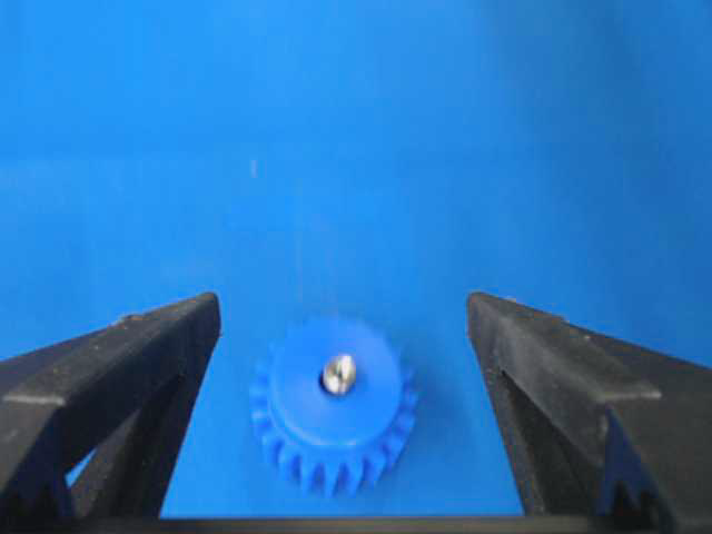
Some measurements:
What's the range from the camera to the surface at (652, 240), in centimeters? 31.8 cm.
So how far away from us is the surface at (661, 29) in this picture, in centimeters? 36.3 cm.
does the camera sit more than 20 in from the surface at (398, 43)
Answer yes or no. No.
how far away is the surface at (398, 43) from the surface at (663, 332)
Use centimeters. 18.0 cm.
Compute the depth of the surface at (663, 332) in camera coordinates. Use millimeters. 302 mm.
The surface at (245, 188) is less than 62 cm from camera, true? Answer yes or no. Yes.
